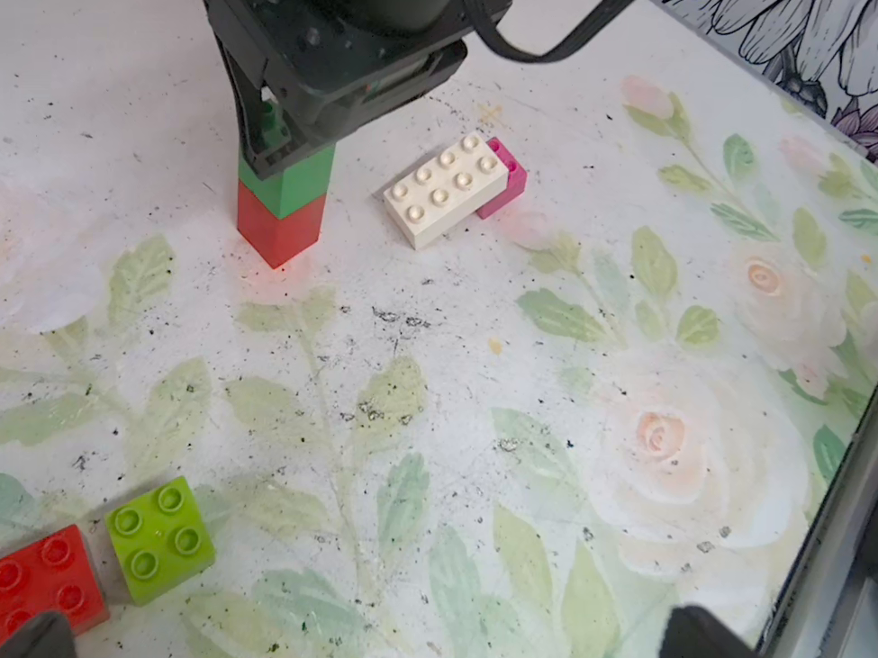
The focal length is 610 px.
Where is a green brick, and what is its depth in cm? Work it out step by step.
Position in the image: (164, 549)
Edge pixels: (139, 497), (180, 583)
Apparent span = √((180 − 139)² + (583 − 497)²) = 95 px
Real span ≈ 3.3 cm
Depth = focal length × real span / apparent span = 610 × 3.3 / 95 = 21.2 cm
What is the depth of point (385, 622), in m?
0.240
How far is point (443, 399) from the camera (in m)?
0.295
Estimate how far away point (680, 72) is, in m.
0.493
